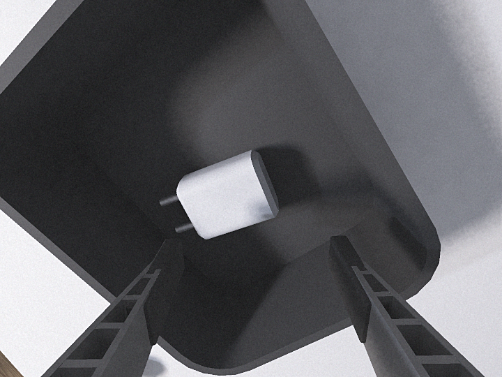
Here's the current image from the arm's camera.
### State the up/down offset of the bin located at (182,112) from the gripper's pointing line in the gripper frame. Use centimetres.
Nudge it 5 centimeters up.

### whats the distance to the plug located at (226,196) from the gripper fingers
Use centimetres.
Close to 4 centimeters.

### Tell me the distance between the camera and the bin located at (182,112). Use centimetres.
Maybe 15 centimeters.

### In 3D, how far are the fingertips from the spot at pixel (361,231)? Use centimetres.
About 8 centimeters from the spot at pixel (361,231).

### So if I just push forward from here, do I pass within 1 centimeter of the spot at pixel (302,169)? Return a boolean.
False

